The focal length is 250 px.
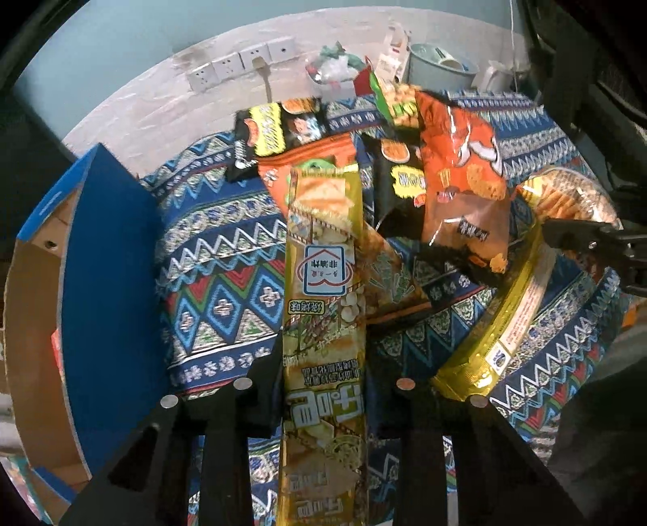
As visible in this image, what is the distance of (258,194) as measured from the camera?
0.719 ft

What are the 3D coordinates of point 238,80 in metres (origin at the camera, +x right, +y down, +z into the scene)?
(-0.260, -0.595, 0.568)

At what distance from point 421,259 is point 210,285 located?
0.573 feet

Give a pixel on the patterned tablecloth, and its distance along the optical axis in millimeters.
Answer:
(218, 259), 190 millimeters

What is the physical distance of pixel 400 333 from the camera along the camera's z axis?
0.178m

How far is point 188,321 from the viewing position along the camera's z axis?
174mm

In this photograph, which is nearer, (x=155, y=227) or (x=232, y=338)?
(x=232, y=338)

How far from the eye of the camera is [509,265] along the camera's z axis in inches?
7.42

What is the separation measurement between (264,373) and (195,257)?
145 millimetres

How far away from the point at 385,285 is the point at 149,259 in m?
0.215

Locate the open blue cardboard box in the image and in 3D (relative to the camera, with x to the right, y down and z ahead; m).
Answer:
[109, 259], at (-0.165, -0.010, 0.140)

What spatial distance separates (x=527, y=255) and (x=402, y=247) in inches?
4.79

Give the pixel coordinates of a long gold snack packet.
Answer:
(324, 308)

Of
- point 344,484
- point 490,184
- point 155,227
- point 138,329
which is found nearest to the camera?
point 344,484

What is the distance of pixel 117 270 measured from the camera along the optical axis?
147 millimetres

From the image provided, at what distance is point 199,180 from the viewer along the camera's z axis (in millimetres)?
220

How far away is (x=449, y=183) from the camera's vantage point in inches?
6.25

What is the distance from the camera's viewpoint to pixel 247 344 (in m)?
0.168

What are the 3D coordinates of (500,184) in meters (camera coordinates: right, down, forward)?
(0.124, -0.061, 0.132)

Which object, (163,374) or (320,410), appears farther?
(163,374)
